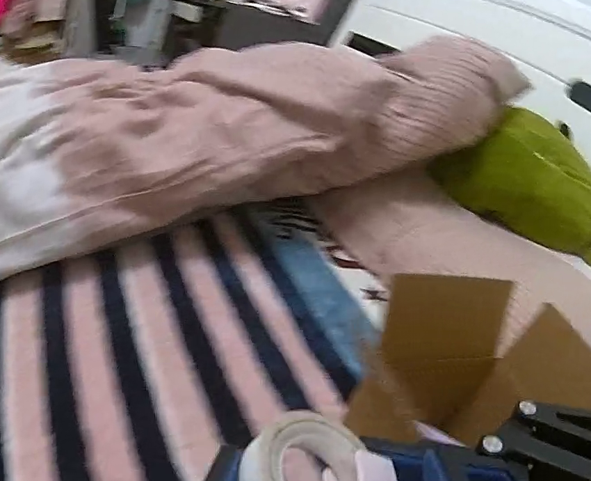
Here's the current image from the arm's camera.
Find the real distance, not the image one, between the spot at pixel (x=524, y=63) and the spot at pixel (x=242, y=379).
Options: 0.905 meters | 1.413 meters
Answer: 0.905 meters
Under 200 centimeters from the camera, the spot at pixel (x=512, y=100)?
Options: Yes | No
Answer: Yes
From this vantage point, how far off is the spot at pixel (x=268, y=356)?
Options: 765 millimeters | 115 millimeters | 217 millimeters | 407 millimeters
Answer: 407 millimeters
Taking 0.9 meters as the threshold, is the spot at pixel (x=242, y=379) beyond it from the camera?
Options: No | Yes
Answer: No
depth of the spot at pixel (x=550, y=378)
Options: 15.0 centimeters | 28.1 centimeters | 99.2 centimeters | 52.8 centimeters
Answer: 28.1 centimeters
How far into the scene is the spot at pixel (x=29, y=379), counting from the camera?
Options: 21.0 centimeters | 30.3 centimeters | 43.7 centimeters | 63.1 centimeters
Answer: 30.3 centimeters
